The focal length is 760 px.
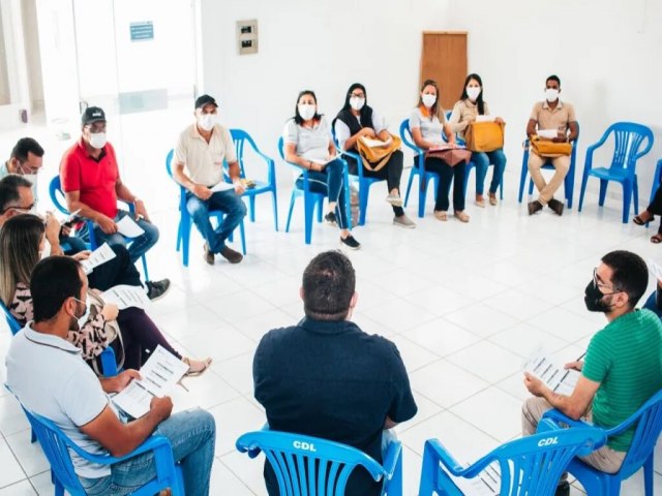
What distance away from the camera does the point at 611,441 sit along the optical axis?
281 cm

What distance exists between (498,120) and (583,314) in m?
2.65

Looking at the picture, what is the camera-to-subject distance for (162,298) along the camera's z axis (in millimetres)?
5156

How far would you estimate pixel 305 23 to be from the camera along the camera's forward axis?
7.27m

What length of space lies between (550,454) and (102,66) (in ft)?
17.1

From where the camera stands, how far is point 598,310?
2932 mm

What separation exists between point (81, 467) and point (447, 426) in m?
1.84

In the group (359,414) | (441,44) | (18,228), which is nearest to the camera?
(359,414)

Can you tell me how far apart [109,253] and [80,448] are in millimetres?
1603

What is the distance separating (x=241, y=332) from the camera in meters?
4.68

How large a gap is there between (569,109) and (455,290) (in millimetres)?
2760

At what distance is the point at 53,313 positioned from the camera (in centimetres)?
257

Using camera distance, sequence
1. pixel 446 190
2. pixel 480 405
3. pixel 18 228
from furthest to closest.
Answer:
pixel 446 190 > pixel 480 405 > pixel 18 228

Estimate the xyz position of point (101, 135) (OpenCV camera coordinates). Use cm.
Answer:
(-147, -72, 487)

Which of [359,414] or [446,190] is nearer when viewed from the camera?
[359,414]

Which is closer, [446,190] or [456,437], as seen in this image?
[456,437]

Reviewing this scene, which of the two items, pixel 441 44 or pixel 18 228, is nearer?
pixel 18 228

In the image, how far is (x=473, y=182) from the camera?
26.2ft

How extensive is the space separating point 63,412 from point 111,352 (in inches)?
29.6

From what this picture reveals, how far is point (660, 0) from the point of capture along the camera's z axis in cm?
678

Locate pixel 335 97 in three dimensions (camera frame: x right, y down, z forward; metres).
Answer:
(0.05, -1.52, 7.68)

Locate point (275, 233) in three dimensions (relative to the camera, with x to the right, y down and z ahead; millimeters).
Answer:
(-464, -126, 6375)

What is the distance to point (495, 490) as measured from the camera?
268 cm
